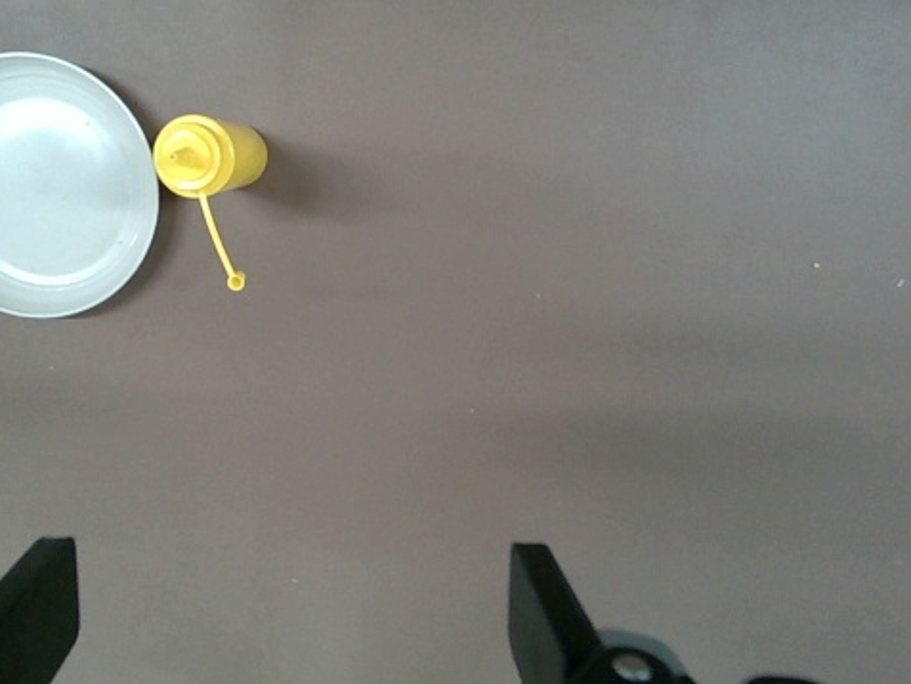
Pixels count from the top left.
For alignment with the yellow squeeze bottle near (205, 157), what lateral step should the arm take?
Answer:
6.8 centimeters left
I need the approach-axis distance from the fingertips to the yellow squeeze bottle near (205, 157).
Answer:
26.8 centimeters
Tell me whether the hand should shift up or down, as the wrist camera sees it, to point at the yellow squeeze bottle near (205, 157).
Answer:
up
